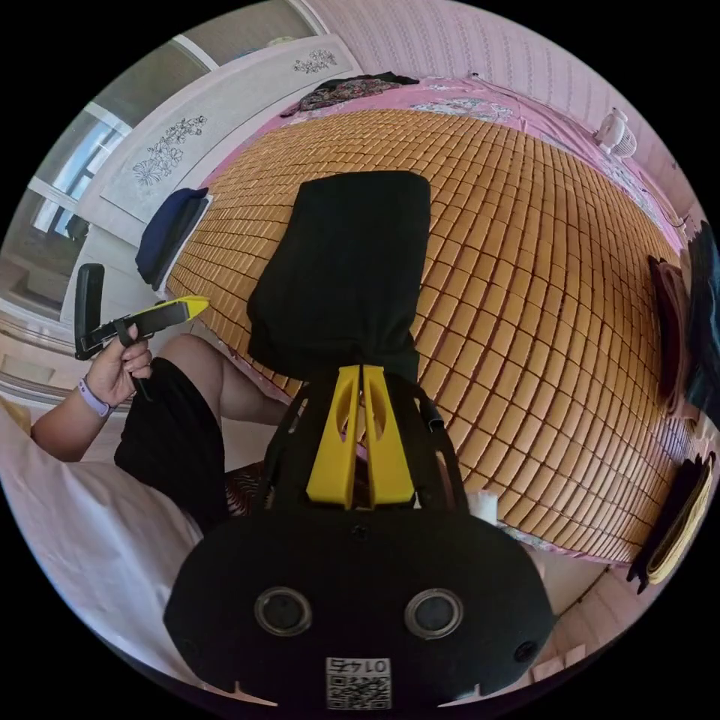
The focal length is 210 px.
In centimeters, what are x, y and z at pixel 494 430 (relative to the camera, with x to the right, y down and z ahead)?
(13.4, 6.3, 17.9)

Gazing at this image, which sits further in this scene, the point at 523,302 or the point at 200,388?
the point at 200,388

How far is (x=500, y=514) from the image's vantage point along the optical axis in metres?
0.16

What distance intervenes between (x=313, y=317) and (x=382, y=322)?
8.2 centimetres

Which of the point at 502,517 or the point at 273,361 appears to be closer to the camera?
the point at 502,517

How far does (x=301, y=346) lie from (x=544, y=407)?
27.6cm

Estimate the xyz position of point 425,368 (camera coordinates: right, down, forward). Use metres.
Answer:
(0.068, 0.001, 0.210)

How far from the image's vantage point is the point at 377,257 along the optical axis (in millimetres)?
227

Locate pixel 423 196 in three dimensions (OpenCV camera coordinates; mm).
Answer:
(88, -237, 227)

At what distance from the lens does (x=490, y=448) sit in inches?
6.98

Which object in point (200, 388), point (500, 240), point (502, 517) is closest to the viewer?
point (502, 517)

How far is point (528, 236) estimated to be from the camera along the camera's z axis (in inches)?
7.71

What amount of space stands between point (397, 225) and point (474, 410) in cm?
23.4

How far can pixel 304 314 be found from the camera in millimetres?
241

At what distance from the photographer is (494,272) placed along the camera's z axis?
0.20 metres

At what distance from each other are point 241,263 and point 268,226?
0.09m

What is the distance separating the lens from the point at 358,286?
8.98 inches

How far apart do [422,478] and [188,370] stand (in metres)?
0.40

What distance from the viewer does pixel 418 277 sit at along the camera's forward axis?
21.7 cm

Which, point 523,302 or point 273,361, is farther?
point 273,361

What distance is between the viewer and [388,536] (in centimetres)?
4.3

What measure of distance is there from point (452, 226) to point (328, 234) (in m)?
0.17

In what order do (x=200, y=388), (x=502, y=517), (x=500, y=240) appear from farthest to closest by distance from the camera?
(x=200, y=388), (x=500, y=240), (x=502, y=517)
